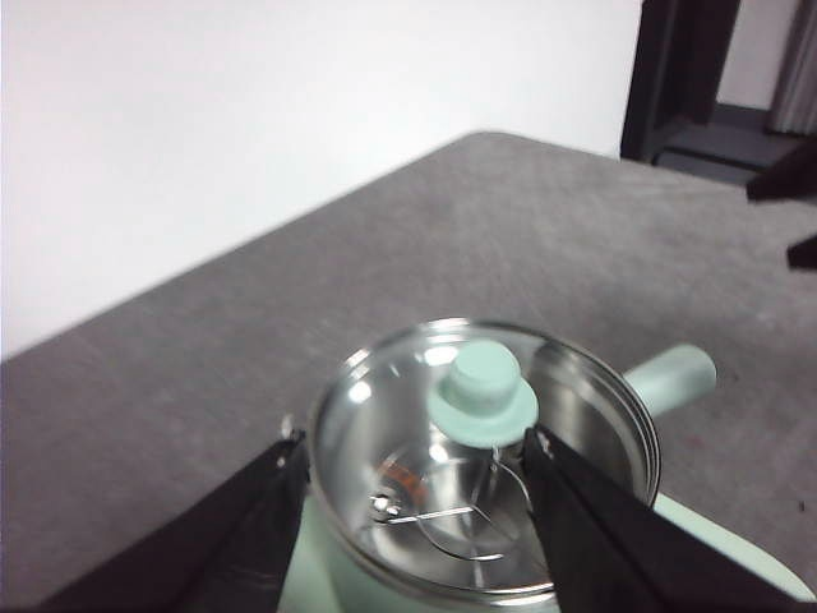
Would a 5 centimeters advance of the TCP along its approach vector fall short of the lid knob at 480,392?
yes

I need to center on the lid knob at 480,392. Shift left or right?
Easy: right.

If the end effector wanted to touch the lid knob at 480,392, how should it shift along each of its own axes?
The gripper should go 2.6 centimeters to the right, 4.7 centimeters down and 10.0 centimeters forward.

